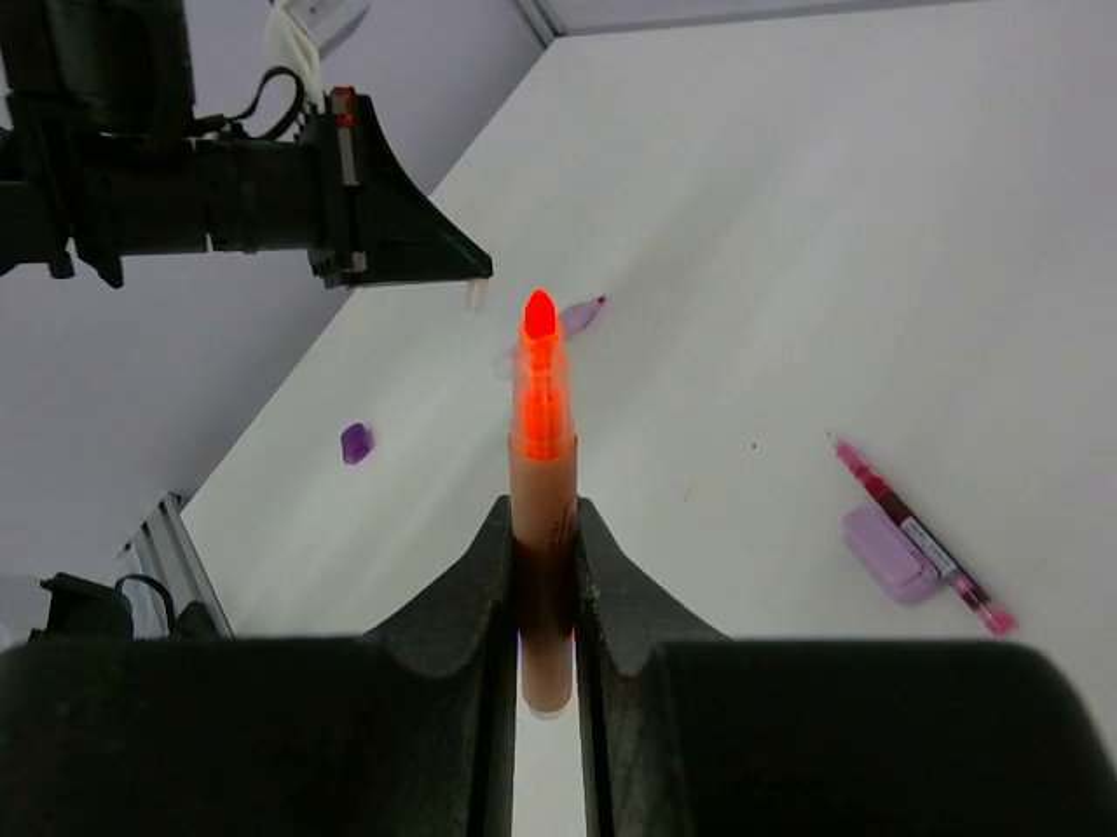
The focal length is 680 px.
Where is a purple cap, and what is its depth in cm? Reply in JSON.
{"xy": [875, 539], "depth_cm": 31.0}
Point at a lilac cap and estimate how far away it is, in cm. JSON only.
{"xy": [355, 436], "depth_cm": 60.2}
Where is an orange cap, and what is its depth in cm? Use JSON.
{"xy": [541, 435], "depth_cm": 10.4}
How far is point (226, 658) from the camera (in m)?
0.034
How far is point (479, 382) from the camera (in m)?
0.559
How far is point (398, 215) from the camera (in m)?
0.381
